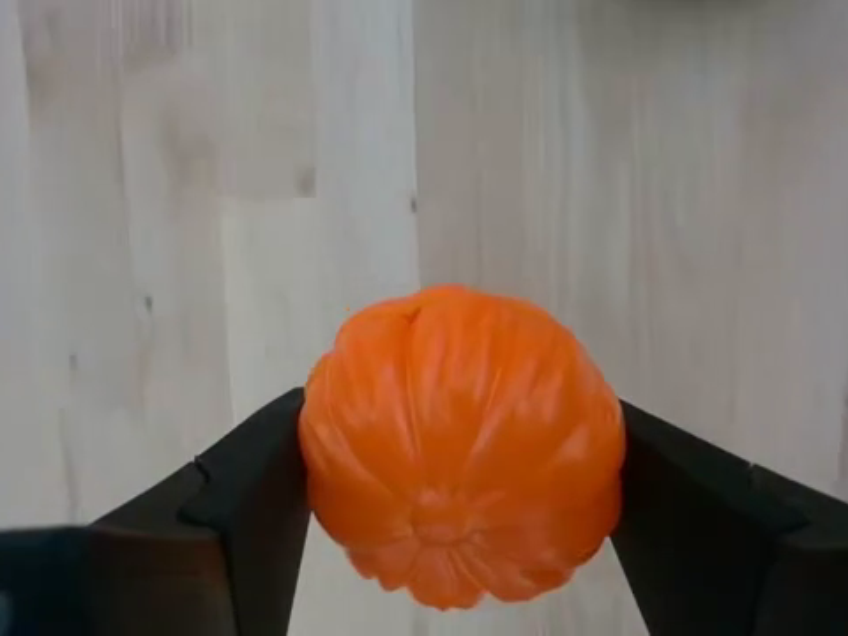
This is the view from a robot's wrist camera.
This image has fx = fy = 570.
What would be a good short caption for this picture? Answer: Gripper holding an orange, segmented fruit
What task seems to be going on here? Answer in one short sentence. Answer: The gripper seems to be picking up or moving an orange, segmented fruit.
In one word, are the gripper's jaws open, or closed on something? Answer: Closed
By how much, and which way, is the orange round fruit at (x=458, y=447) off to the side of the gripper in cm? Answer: 0.4 left
